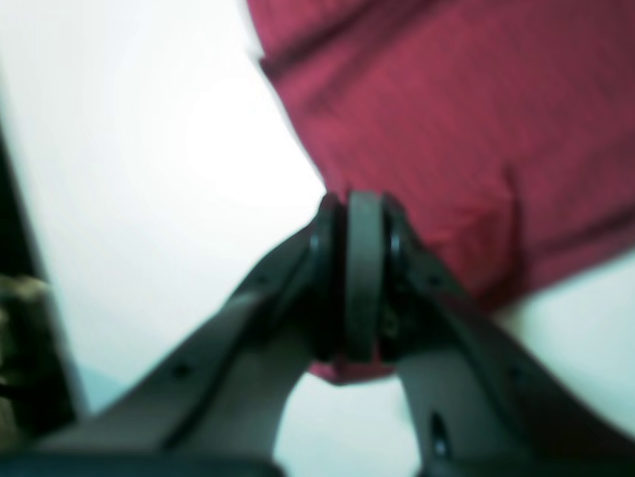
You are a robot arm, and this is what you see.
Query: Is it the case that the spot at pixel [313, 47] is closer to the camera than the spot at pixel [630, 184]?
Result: No
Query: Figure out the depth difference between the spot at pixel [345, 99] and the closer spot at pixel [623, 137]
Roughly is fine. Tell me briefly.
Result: The spot at pixel [345, 99] is farther by 73 mm.
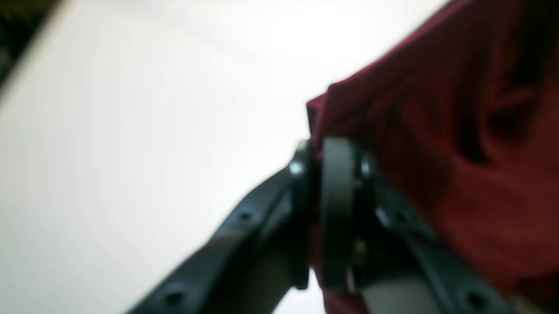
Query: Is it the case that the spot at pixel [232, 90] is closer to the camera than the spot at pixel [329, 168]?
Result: No
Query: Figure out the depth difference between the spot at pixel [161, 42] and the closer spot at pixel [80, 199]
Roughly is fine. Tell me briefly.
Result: The spot at pixel [161, 42] is farther by 157 mm.
